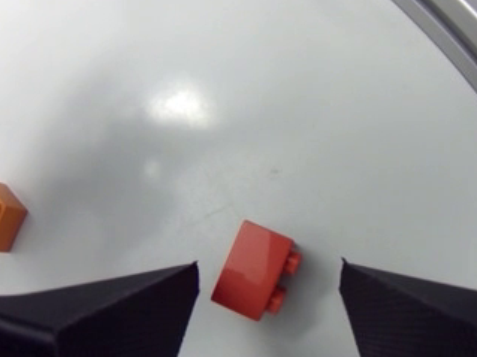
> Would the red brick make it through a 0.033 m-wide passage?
yes
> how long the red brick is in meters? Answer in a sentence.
At its longest, the red brick measures roughly 0.032 m.
